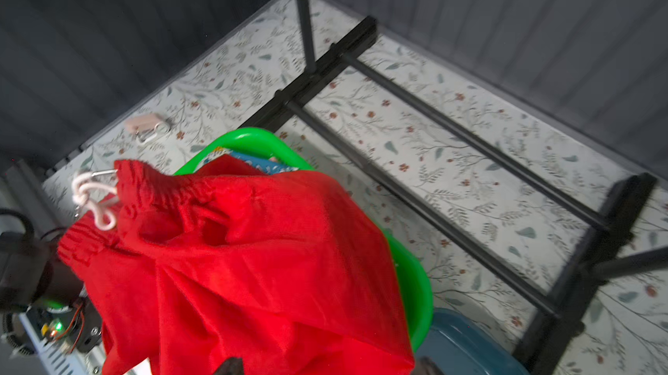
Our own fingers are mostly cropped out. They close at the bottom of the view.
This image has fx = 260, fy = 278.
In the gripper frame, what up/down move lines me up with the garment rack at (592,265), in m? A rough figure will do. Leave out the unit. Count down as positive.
0.12
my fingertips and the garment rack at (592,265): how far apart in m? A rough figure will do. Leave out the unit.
0.44
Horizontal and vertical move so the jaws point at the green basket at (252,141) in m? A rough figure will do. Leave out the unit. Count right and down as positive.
-0.12, -0.02
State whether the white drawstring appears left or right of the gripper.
left
